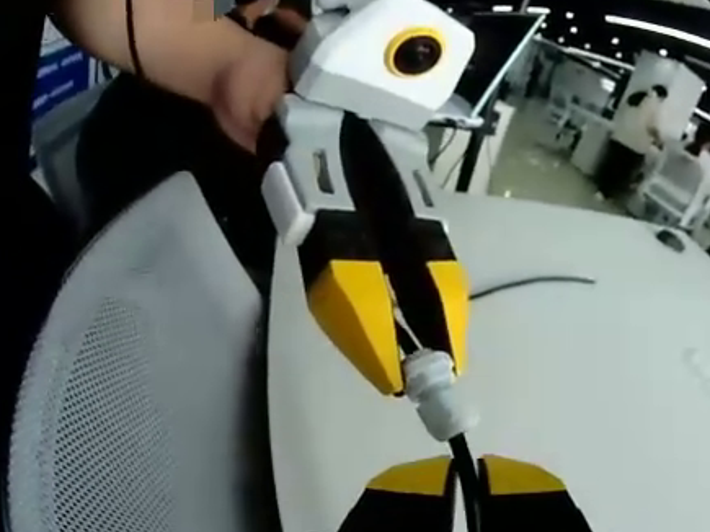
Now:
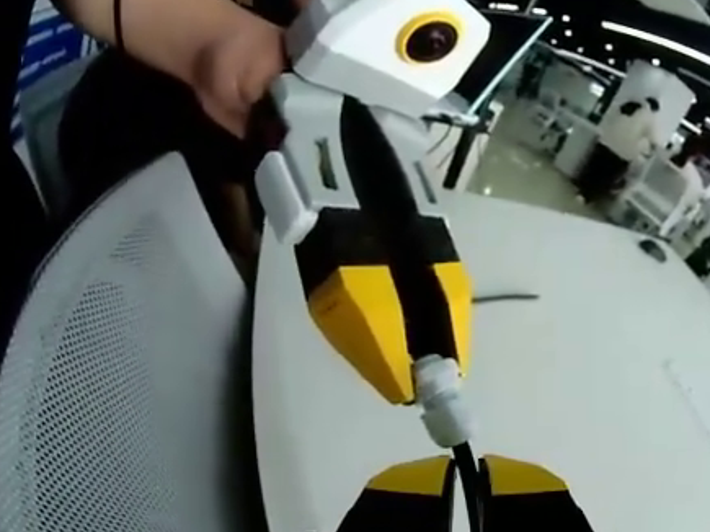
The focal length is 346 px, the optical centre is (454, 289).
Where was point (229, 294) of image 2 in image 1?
[244, 301]
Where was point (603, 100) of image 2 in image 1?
[614, 95]
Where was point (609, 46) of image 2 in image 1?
[615, 40]
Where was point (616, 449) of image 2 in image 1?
[635, 442]
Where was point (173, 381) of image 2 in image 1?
[191, 383]
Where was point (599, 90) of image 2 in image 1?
[610, 85]
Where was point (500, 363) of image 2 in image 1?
[514, 358]
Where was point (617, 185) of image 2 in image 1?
[635, 179]
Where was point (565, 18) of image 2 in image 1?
[569, 15]
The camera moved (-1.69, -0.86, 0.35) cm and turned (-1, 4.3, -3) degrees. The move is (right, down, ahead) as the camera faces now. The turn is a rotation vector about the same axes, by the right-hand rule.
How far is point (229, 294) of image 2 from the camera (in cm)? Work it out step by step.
Same point in image 1: (244, 301)
Lens distortion: too large to triangulate
Estimated depth ≈ 29.6 cm
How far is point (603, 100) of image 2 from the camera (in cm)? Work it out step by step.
Same point in image 1: (614, 95)
Lens distortion: too large to triangulate
Estimated depth ≈ 415.0 cm
